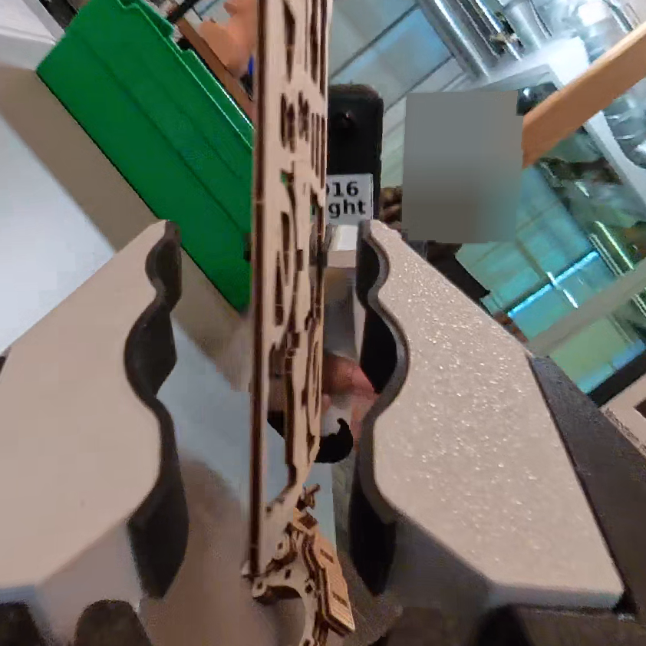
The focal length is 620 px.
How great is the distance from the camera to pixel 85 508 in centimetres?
7.0

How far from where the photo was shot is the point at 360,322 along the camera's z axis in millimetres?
231

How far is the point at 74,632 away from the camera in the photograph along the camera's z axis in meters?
0.06

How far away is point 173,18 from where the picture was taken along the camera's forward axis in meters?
1.34

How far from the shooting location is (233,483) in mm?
329

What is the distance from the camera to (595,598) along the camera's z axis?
0.07 meters
